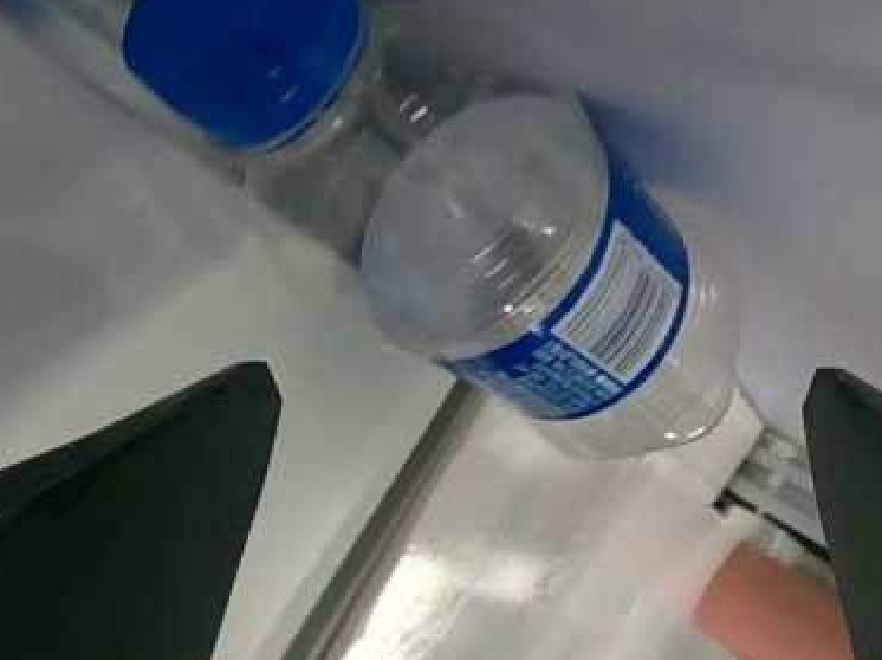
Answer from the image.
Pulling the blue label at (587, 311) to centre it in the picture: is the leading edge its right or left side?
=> left
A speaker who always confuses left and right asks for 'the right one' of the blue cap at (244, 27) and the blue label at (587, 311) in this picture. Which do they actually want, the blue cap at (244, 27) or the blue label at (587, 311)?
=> the blue cap
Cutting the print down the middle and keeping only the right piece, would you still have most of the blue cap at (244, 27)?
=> no
